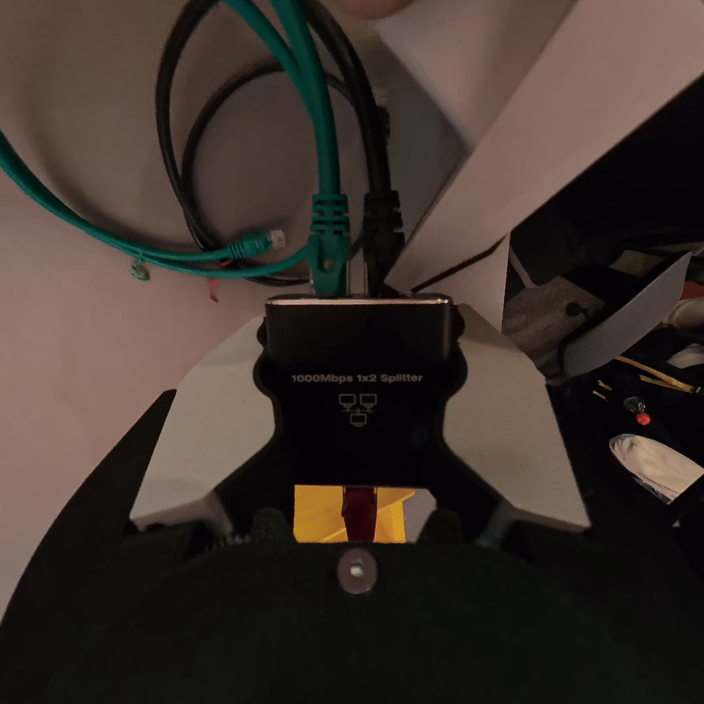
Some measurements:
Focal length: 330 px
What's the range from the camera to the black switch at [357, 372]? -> I'd estimate 94 mm.
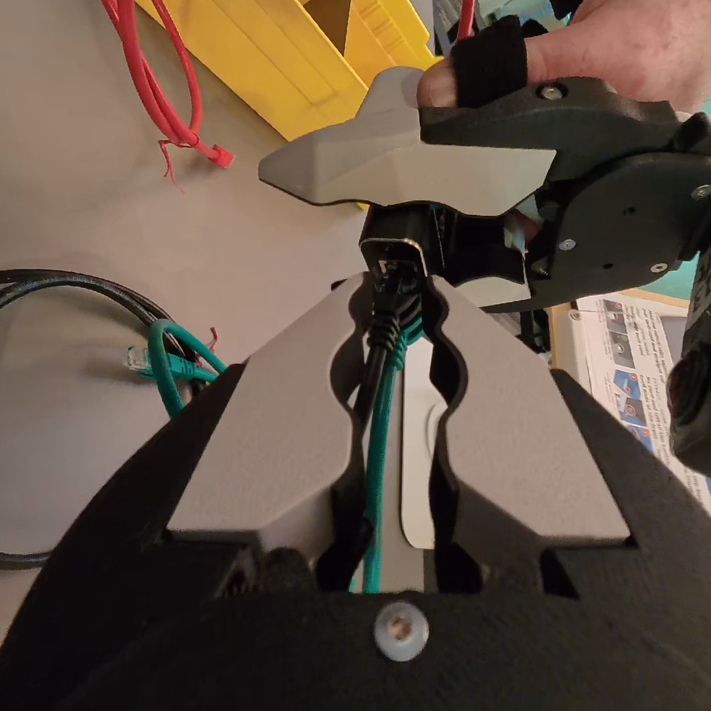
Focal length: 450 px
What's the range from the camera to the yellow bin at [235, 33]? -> I'd estimate 320 mm.
